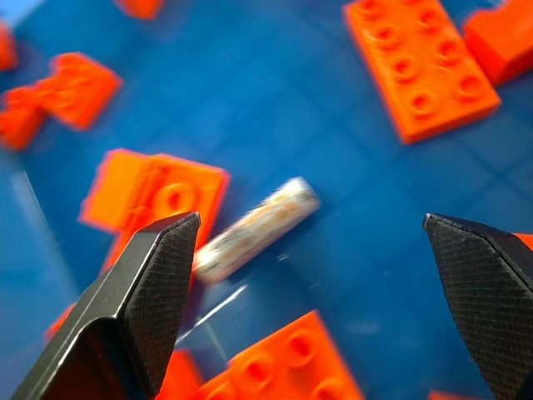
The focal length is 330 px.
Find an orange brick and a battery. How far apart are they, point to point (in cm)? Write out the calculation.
Orange brick: pixel (155, 195), depth ≈ 12.5 cm
Battery: pixel (257, 227), depth ≈ 11.5 cm
Difference across the image ≈ 4.1 cm
Depth difference = 12.5 - 11.5 = 1.0 cm
Straight-line distance = √(difference across the image² + depth difference²) = √(4.1² + 1.0²) = 4.2 cm
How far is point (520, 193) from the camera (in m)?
0.109
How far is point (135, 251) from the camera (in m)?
0.070
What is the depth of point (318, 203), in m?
0.124
